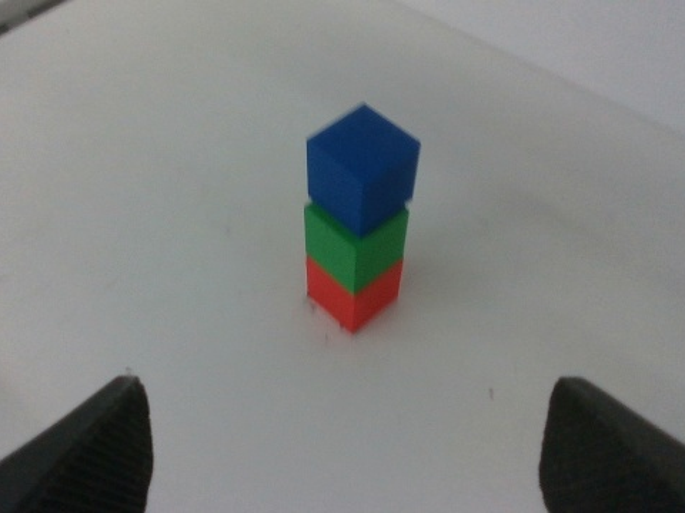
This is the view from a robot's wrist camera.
Give me the side offset to the green cube at pixel (354,257), measured from the fingertips.
=> Right by 0.7in.
To center the gripper on the blue cube at pixel (363,151), go left or right?
=> Right.
Tell me whether the jaws would still fall short of the blue cube at pixel (363,151) once pushed 13in along their axis. (Y/N)
=> N.
